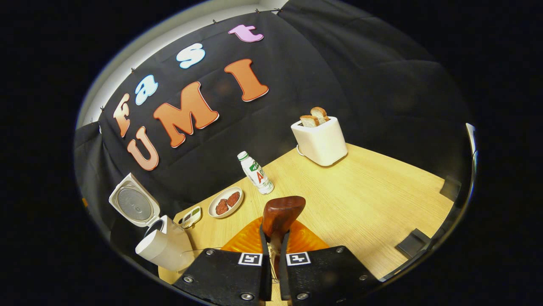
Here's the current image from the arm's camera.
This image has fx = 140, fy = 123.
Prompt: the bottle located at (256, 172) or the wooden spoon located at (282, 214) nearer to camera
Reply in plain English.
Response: Of the bottle located at (256, 172) and the wooden spoon located at (282, 214), nearest the camera position is the wooden spoon.

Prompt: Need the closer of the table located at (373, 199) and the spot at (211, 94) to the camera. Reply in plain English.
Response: Looking at the table located at (373, 199) and the spot at (211, 94), the camera sits closer to the table located at (373, 199).

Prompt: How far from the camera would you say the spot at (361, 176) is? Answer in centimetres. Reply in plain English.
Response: The camera is separated from the spot at (361, 176) by 30.8 centimeters.

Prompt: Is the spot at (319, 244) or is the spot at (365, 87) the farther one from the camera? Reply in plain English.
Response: Seen from the camera, of the spot at (319, 244) and the spot at (365, 87) the further one is the spot at (365, 87).

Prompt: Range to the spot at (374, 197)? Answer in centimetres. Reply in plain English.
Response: From the lens, the spot at (374, 197) is about 22.5 centimeters away.

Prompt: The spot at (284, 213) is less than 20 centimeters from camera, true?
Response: yes

